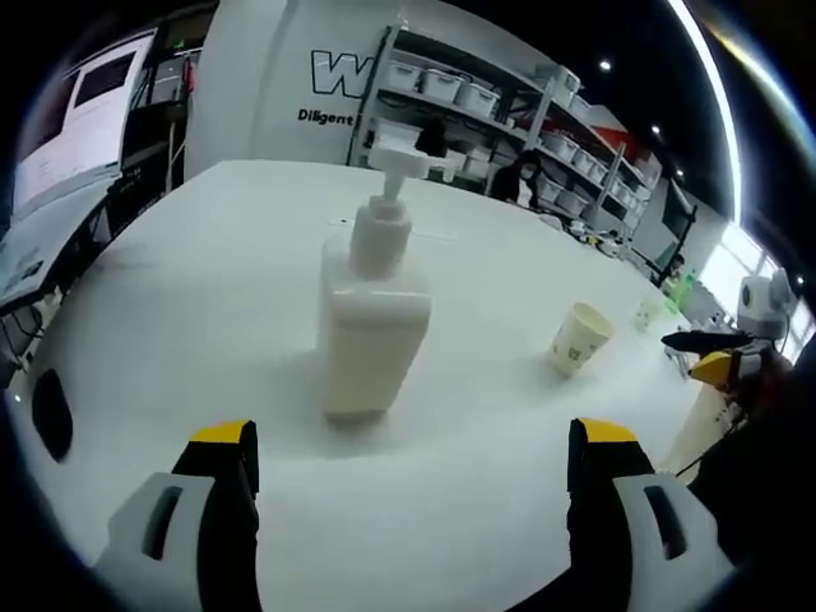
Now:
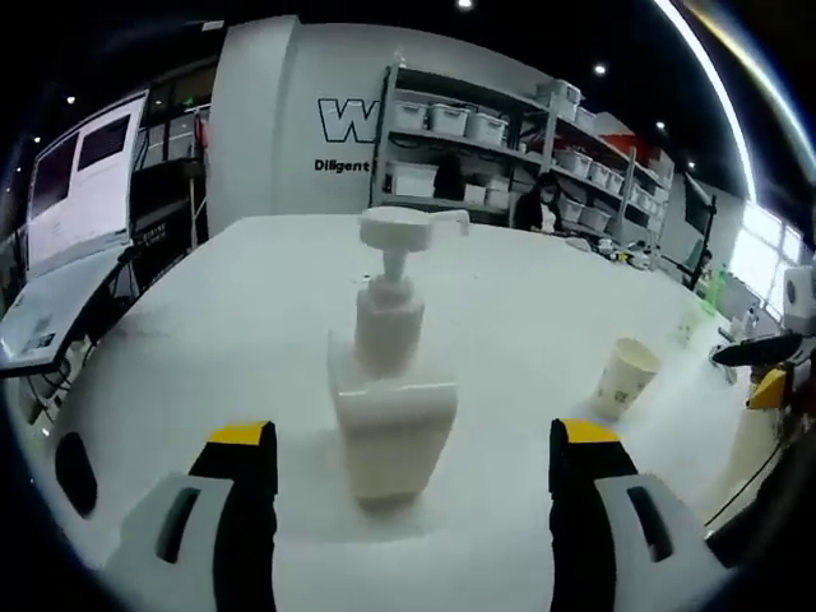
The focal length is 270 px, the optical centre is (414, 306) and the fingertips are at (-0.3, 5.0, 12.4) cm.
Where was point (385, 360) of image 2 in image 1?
[376, 264]
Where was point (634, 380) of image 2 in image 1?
[587, 341]
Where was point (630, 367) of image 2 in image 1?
[585, 328]
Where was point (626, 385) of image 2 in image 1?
[579, 344]
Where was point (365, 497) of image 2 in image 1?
[334, 413]
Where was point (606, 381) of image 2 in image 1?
[560, 339]
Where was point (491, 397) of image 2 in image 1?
[453, 337]
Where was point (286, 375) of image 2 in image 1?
[264, 303]
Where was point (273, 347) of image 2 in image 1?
[253, 278]
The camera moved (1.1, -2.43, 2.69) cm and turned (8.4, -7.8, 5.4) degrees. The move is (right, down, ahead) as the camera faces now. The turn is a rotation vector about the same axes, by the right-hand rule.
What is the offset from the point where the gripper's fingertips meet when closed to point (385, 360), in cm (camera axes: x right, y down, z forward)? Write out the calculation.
Match in image 1: (376, 264)
Lens distortion: small
Corrected for the turn = (376, 264) rotated by (-8.4, 7.8, -5.4) degrees = (411, 306)
Disparity in y = 306 - 360 = -54 px
Pixels from centre = 306 - 306 = 0 px
Depth = (focal length * move down - pixels from centre * move ahead) / disparity = (270 * (-2.43) - 0 * 2.69) / (-54) = (-656.1 - 0) / (-54) = -656.1 / (-54) = 12.2 cm
Right of the camera = (x - centre x) * depth / focal length = (385 - 414) * 12.2 / 270 = -1.3 cm
Down from the camera = (y - centre y) * depth / focal length = (360 - 306) * 12.2 / 270 = 2.4 cm
From the fingertips = (right, down, depth) - fingertips = (-1.3, 2.4, 12.2) - (-0.3, 5.0, 12.4) = (-1.0, -2.6, -0.2) cm
If I closed now, would that point be between the fingertips? no
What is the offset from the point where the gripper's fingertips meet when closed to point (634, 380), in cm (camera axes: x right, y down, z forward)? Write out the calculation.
Match in image 1: (587, 341)
Lens distortion: too large to triangulate
Depth by eye ≈ 21.4 cm
Right of the camera ≈ 24.1 cm
Down from the camera ≈ 8.1 cm
From the fingertips = (right, down, depth) - fingertips = (24.1, 8.1, 21.4) - (-0.3, 5.0, 12.4) = (24.4, 3.1, 9.0) cm
If I closed now, would that point be between the fingertips? no
